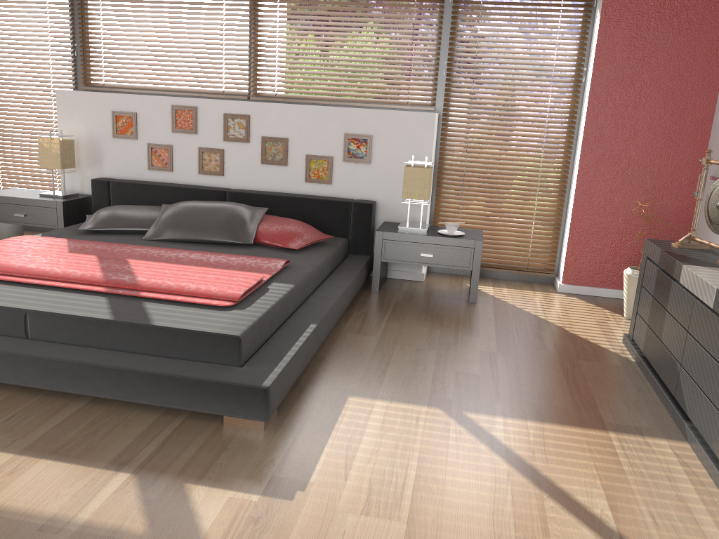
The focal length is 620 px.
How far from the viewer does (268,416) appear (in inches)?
89.5

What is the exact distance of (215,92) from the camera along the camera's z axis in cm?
481

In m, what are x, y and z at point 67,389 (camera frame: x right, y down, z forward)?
(-1.13, 0.47, 2.41)

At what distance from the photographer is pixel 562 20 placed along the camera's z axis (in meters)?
4.27

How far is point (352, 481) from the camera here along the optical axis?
6.68 feet

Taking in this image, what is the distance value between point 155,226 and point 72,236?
0.50 metres

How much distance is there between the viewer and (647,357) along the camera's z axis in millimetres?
3118

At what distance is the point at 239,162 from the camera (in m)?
4.62

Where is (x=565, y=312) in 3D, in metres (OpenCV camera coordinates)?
(1.33, 0.28, 4.02)

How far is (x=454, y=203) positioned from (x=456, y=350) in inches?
67.4

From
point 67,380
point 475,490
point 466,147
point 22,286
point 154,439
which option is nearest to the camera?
point 475,490

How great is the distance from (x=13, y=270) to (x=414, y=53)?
9.80 ft

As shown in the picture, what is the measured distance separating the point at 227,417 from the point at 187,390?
0.18m

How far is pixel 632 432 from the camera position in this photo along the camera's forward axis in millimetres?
2485

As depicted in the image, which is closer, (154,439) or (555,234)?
(154,439)

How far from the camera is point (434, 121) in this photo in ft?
14.1

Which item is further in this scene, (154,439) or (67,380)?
(67,380)

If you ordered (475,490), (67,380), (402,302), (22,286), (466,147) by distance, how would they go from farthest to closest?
(466,147)
(402,302)
(22,286)
(67,380)
(475,490)

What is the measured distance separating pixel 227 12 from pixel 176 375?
10.9 ft

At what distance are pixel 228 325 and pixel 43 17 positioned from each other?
383 centimetres

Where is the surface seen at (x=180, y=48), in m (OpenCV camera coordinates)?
(-1.38, -1.70, 4.77)

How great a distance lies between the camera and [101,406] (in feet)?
7.96

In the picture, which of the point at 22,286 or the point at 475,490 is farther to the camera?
the point at 22,286
